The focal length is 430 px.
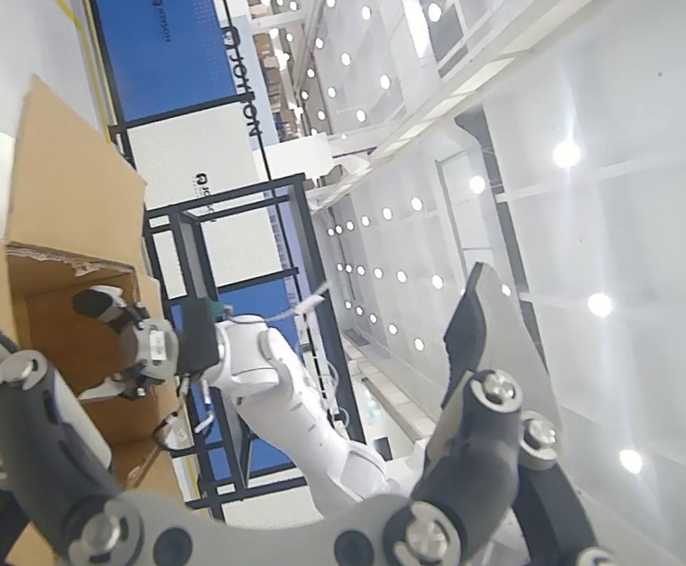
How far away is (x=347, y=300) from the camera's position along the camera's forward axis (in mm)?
7255

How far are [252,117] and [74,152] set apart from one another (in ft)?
10.14

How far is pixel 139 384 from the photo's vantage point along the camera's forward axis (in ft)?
1.44

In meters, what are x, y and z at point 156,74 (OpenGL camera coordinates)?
(-1.416, 1.608, -2.976)

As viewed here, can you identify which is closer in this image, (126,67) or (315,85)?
(126,67)

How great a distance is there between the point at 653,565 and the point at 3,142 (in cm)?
637.7

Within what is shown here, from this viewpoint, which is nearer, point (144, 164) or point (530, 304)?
point (144, 164)

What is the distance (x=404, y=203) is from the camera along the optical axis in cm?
680.2

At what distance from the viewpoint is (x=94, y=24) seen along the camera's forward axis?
286.2cm

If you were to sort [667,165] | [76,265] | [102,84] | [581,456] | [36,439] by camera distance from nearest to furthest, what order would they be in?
[36,439] < [76,265] < [102,84] < [667,165] < [581,456]

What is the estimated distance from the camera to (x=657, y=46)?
432.6 centimetres

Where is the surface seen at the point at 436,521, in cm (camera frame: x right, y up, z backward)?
(1.3, -3.3, -6.3)

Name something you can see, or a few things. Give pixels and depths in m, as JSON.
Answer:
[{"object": "box", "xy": [77, 218], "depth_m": 0.347}]

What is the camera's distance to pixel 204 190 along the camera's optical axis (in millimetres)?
3096

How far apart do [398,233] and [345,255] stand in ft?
3.04

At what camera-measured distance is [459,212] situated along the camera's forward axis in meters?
6.15

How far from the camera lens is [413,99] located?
5.56 metres

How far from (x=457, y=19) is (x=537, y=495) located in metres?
5.93
